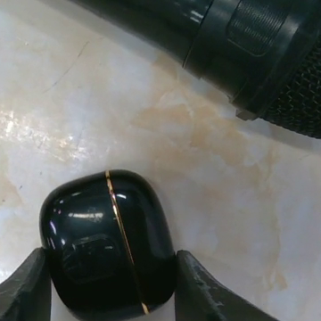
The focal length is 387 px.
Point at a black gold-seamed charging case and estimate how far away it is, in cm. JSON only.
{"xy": [105, 225], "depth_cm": 12.8}
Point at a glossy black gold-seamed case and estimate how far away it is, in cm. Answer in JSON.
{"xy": [110, 247], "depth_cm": 12.8}
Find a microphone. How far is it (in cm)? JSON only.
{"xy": [320, 63], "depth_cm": 10.2}
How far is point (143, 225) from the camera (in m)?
0.13
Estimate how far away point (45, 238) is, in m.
0.13
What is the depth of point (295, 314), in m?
0.15
